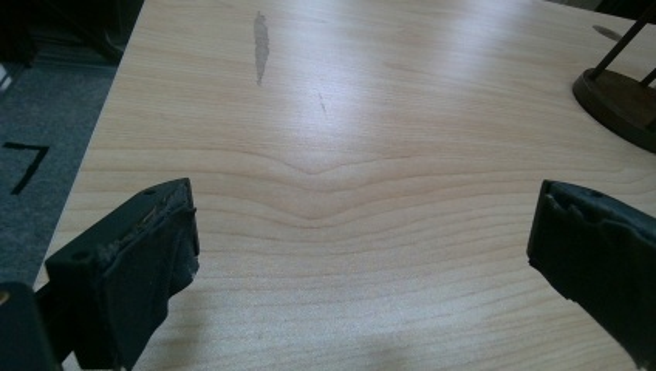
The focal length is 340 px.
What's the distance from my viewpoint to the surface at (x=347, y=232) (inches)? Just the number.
5.5

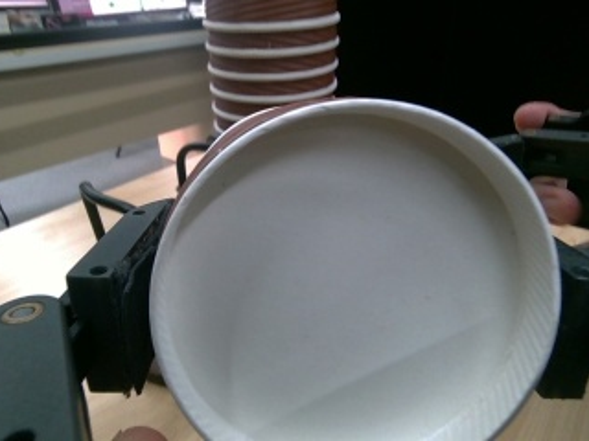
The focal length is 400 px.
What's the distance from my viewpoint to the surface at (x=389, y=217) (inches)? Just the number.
3.1

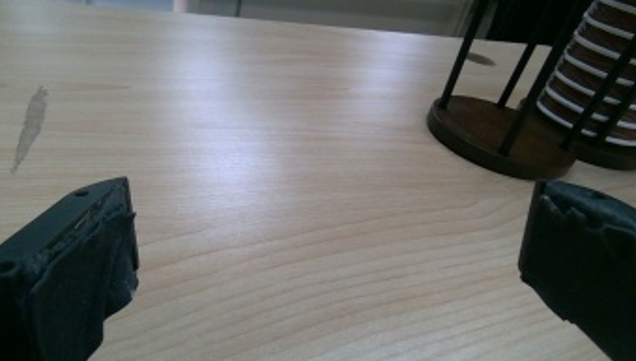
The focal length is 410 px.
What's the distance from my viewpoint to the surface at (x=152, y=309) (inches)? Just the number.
5.5

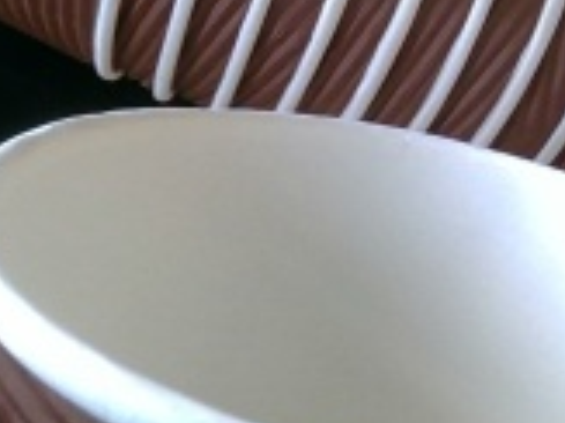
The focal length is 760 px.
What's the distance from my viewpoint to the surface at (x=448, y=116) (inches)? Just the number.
6.2

